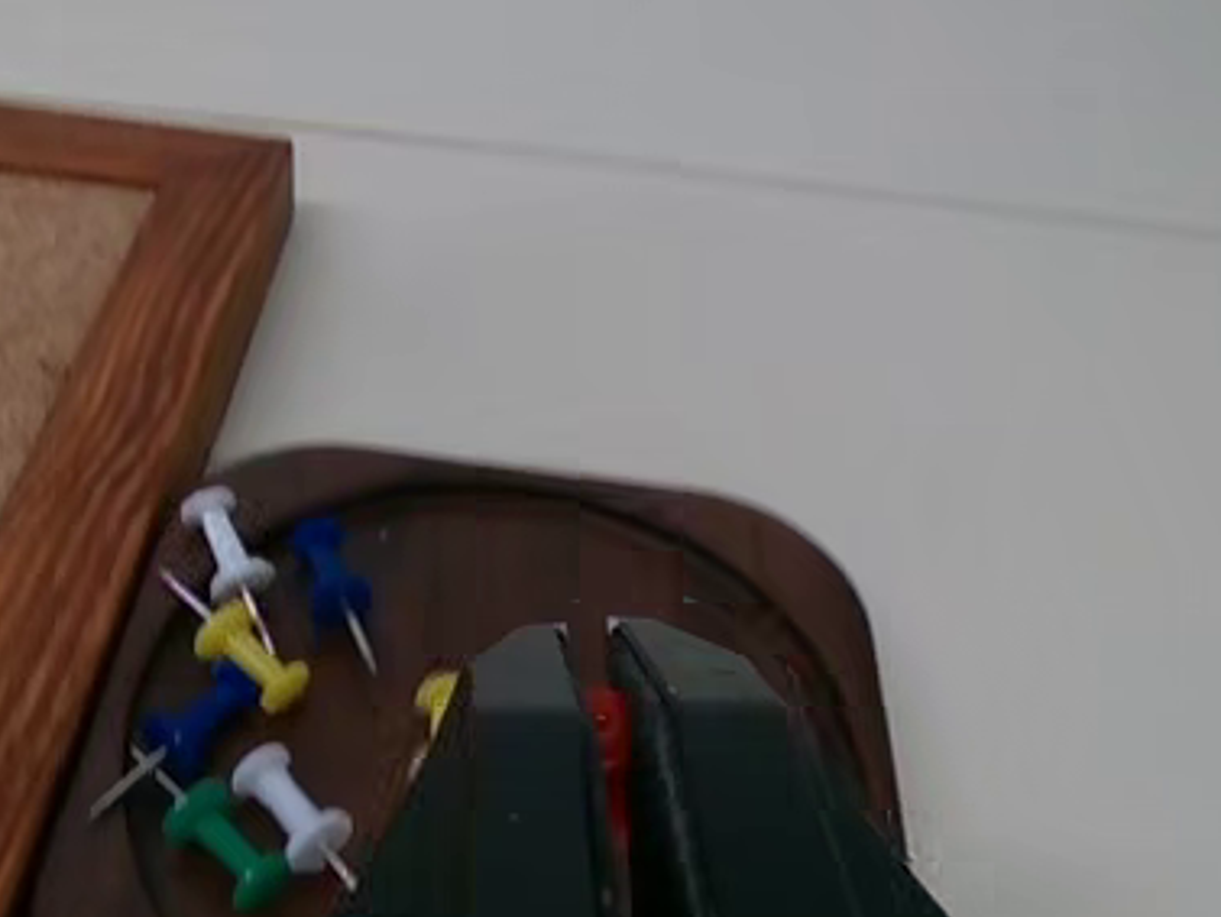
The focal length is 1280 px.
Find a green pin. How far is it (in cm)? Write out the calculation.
Position in the image: (199, 818)
Edges: (183, 798), (277, 897)
Size in the image = √((277 − 183)² + (897 − 798)²) = 137 px
Actual size ≈ 1.4 cm
Distance from the camera = focal length × actual size / size in the image = 1280 × 1.4 / 137 = 13.1 cm
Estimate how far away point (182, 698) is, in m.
0.143
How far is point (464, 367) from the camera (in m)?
0.198
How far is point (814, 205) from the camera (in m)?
0.242
